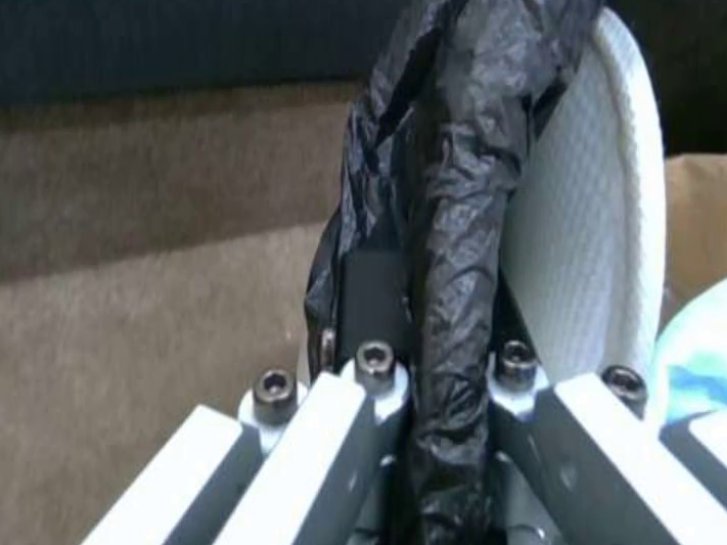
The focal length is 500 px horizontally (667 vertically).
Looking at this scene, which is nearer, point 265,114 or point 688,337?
point 688,337

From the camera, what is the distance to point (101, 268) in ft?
1.532

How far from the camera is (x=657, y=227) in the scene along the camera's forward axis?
11.0 centimetres

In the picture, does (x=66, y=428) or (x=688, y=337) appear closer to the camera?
(x=688, y=337)

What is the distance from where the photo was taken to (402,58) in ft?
0.405

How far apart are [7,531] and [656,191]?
451mm

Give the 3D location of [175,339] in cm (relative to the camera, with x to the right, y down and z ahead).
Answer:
(-17.4, 4.6, 46.6)

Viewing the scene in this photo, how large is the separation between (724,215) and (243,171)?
1.513ft

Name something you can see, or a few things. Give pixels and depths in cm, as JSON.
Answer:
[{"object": "brown paper bag", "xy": [715, 220], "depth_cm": 19.0}]

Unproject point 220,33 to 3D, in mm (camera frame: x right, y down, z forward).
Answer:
(-89, -111, 305)

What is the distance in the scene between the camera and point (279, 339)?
1.637 feet

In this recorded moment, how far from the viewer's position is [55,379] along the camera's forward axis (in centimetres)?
42.2

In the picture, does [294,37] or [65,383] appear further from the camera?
[65,383]

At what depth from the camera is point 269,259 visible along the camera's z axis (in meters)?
0.527

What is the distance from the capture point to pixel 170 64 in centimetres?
30.7

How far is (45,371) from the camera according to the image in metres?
0.422

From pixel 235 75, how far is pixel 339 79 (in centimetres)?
8.4

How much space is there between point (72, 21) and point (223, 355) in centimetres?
26.5
